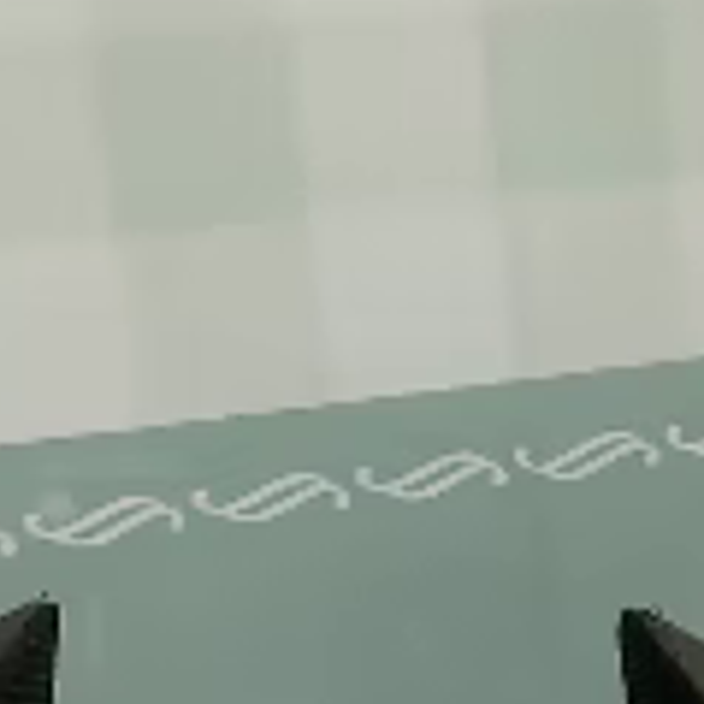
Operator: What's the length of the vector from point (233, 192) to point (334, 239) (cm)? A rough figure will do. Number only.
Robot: 2
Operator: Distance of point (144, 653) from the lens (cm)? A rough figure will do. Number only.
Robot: 30
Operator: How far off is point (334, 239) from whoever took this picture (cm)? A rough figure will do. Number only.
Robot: 30
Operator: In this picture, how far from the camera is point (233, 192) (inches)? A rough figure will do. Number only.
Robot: 12
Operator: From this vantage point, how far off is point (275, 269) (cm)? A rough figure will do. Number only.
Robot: 30
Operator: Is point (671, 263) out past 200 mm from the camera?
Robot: Yep.
